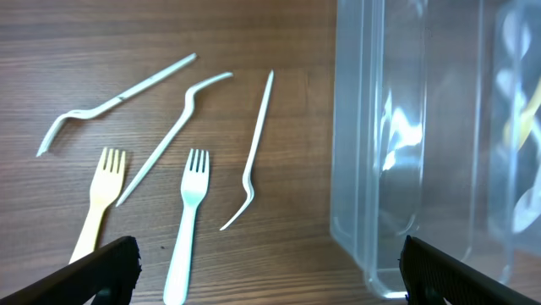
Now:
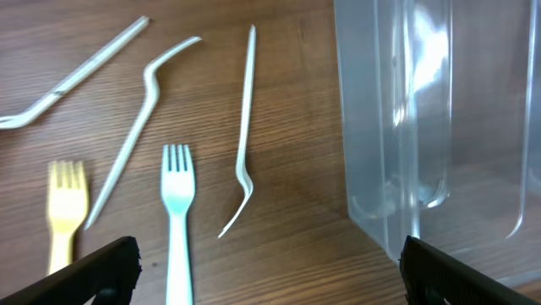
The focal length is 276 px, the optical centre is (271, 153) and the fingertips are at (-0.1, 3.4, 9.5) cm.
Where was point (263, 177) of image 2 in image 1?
[263, 188]
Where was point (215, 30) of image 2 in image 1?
[243, 70]
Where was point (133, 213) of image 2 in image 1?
[154, 201]
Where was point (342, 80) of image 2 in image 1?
[335, 120]
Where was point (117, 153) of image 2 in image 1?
[153, 150]
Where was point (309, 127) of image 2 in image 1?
[306, 154]
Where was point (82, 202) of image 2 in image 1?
[117, 185]
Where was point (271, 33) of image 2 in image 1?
[285, 78]
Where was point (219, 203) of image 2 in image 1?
[224, 203]
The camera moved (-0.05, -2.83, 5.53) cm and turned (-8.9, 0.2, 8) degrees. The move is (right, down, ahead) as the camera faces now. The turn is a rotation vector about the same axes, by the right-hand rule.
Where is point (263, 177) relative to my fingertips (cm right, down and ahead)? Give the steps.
Same point in image 1: (263, 188)
Lens distortion: small
Without the rotation = (263, 188) rotated by (8.9, -0.2, -8) degrees = (264, 146)
Disparity in y = 146 - 177 = -31 px
Pixels from centre = 146 - 153 = -7 px
Depth = (focal length * move down - pixels from centre * move ahead) / disparity = (276 * (-2.83) - (-7) * 5.53) / (-31) = (-781.08 - (-38.71)) / (-31) = -742.37 / (-31) = 23.9 cm
Right of the camera = (x - centre x) * depth / focal length = (263 - 271) * 23.9 / 276 = -0.7 cm
Down from the camera = (y - centre y) * depth / focal length = (177 - 153) * 23.9 / 276 = 2.1 cm
Offset = (right, down, depth) - fingertips = (-0.7, 2.1, 23.9) - (-0.1, 3.4, 9.5) = (-0.6, -1.3, 14.4) cm
Would closing now pinch that exact spot? no
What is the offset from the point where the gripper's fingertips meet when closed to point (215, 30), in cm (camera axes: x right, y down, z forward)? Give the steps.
Same point in image 1: (243, 70)
Lens distortion: small, but there's too little parallax to triangulate reliably
Estimated depth ≈ 21.5 cm
Right of the camera = (x - centre x) * depth / focal length = (215 - 271) * 21.5 / 276 = -4.4 cm
Down from the camera = (y - centre y) * depth / focal length = (30 - 153) * 21.5 / 276 = -9.6 cm
Offset = (right, down, depth) - fingertips = (-4.4, -9.6, 21.5) - (-0.1, 3.4, 9.5) = (-4.3, -13.0, 12.0) cm
Would closing now pinch that exact spot? no
